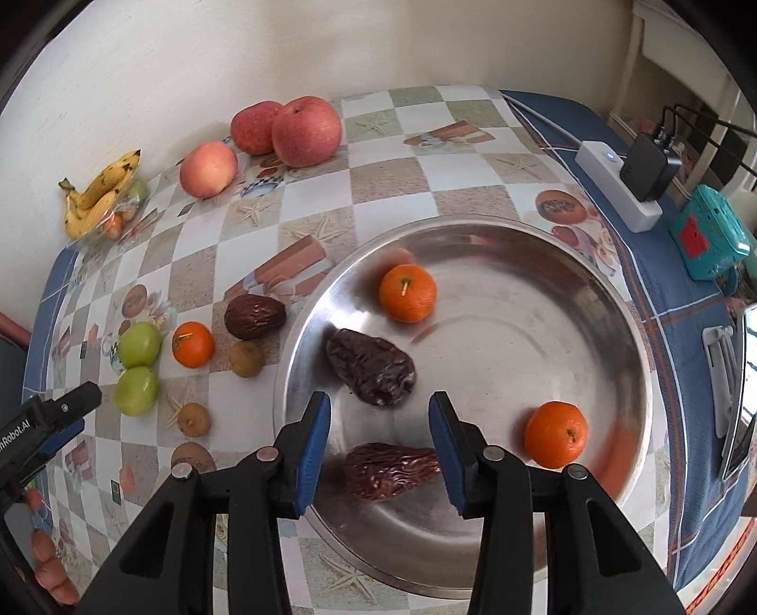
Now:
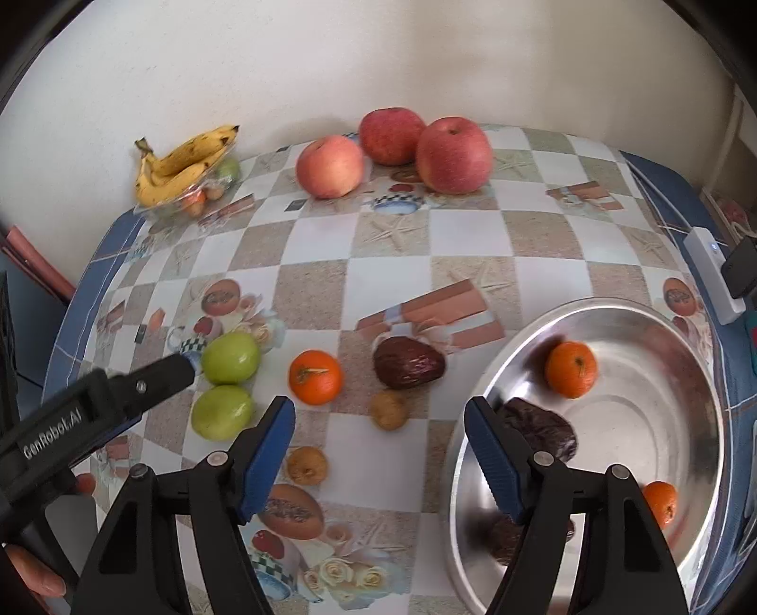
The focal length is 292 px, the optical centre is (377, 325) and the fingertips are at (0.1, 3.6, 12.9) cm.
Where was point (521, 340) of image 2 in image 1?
[337, 274]
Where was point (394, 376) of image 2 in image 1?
[237, 327]
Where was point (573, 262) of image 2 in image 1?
[417, 195]
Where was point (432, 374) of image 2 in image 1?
[274, 322]
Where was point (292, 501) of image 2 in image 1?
[194, 457]
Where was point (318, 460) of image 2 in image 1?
[197, 411]
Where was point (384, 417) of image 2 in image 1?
[235, 364]
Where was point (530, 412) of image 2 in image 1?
[352, 340]
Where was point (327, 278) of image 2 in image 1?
[202, 264]
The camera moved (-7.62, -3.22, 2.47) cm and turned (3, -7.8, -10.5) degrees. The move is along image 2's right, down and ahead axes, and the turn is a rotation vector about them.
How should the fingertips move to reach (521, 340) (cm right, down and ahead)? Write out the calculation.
Match in image 1: (337, 274)
Lens distortion: too large to triangulate
Estimated depth ≈ 14.9 cm
Right of the camera ≈ 8.1 cm
Down from the camera ≈ 0.9 cm
From the fingertips = (right, down, depth) − fingertips = (8.1, 0.9, 14.9) − (0.1, 3.6, 12.9) = (8.0, -2.7, 2.0) cm
Would the fingertips close on that exact spot? no
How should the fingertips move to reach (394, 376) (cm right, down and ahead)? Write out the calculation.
Match in image 1: (237, 327)
Lens distortion: too large to triangulate
Estimated depth ≈ 16.4 cm
Right of the camera = (x − centre x) × depth / focal length = (394 − 377) × 16.4 / 292 = 1.0 cm
Down from the camera = (y − centre y) × depth / focal length = (376 − 325) × 16.4 / 292 = 2.9 cm
From the fingertips = (right, down, depth) − fingertips = (1.0, 2.9, 16.4) − (0.1, 3.6, 12.9) = (0.9, -0.7, 3.5) cm
Would the fingertips close on that exact spot? no
